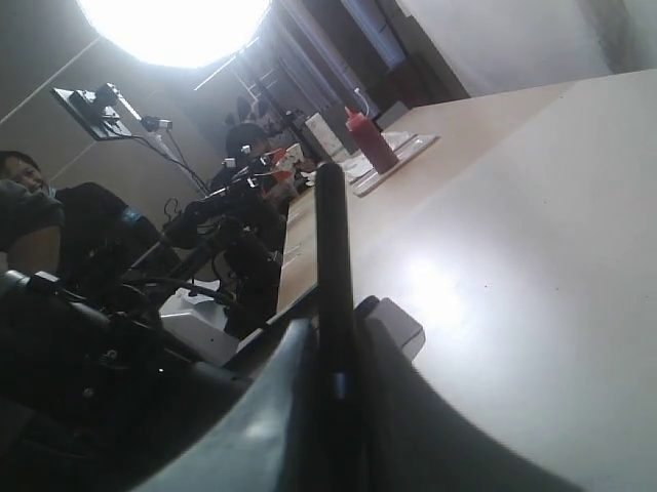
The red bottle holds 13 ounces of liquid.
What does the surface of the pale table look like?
It is smooth and plain, with a bright patch of glare on it.
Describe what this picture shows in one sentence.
A tilted view from a gripper holding a dark upright rod beside a pale tabletop, with a red bottle, dark robotic equipment, a person and a bright light in the background.
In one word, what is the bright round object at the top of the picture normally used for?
Lighting
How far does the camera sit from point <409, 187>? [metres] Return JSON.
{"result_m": 1.092}
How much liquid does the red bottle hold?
13 ounces
